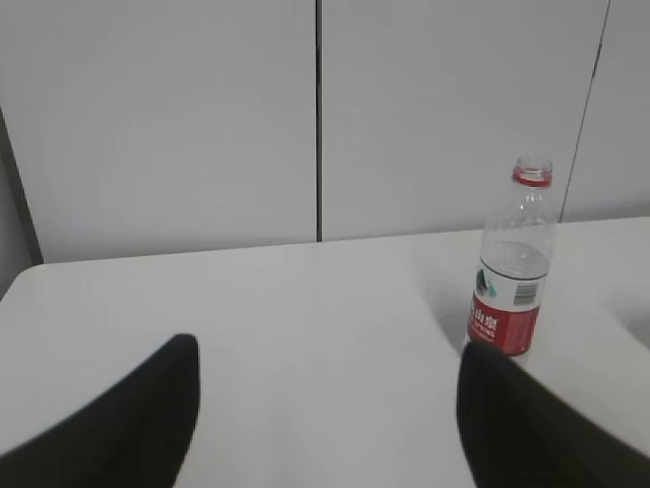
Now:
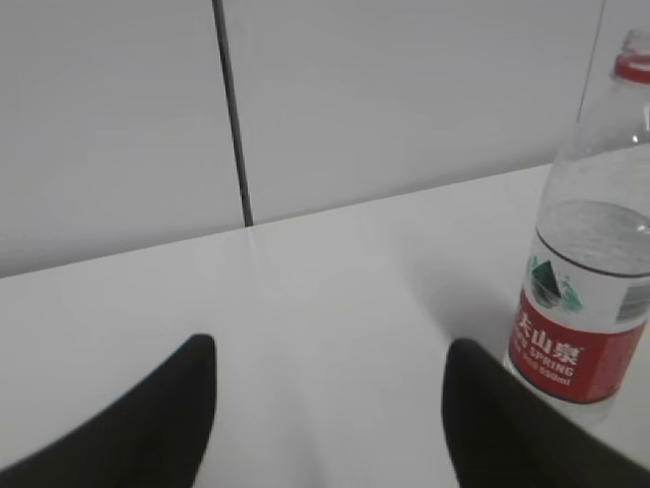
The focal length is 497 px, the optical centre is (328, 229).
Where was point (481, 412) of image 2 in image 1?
on the gripper
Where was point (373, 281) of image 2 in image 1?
hidden
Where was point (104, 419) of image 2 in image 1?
on the gripper
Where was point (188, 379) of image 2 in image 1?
on the gripper
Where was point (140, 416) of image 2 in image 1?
on the gripper
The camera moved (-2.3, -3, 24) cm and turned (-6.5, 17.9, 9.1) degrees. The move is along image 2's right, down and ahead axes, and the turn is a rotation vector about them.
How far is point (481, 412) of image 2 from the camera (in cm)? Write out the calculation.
In image 1: it moves with the camera, so can't triangulate
Estimated depth ≈ 9.5 cm
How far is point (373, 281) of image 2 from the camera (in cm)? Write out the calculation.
In image 1: hidden, so can't triangulate
Estimated depth ≈ 44.1 cm
